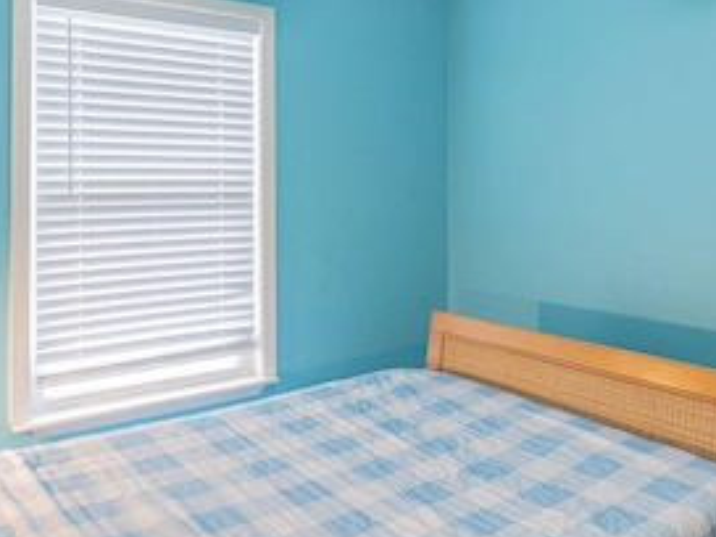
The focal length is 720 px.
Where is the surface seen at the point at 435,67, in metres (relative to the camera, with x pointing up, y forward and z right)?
(1.07, 3.68, 0.42)

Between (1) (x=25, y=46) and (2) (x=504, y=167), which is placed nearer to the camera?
(1) (x=25, y=46)

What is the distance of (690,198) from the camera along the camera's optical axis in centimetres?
261

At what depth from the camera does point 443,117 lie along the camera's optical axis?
3.75 metres

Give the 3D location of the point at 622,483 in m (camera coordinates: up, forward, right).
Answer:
(-0.54, 1.80, 0.68)

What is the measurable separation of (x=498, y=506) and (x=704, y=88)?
1.74 meters

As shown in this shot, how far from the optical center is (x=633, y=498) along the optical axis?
1.71m

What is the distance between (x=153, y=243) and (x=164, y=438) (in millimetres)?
956

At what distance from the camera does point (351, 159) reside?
3.45 metres

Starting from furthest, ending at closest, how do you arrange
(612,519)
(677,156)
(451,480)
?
(677,156), (451,480), (612,519)

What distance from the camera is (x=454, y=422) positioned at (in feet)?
7.67

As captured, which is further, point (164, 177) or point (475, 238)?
point (475, 238)

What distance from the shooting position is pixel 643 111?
9.00ft

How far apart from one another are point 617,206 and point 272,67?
5.30ft

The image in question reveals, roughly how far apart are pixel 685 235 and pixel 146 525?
2.05 metres

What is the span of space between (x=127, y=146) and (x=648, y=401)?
213 cm

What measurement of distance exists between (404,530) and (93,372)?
1683 mm

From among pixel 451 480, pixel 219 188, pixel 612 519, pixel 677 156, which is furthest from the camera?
pixel 219 188

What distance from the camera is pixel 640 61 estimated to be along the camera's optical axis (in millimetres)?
2722

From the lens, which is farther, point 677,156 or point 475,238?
point 475,238

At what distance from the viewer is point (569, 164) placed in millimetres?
3102

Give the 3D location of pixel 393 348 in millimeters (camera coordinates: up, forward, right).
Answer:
(-384, 3682, 205)

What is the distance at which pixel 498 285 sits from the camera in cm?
356
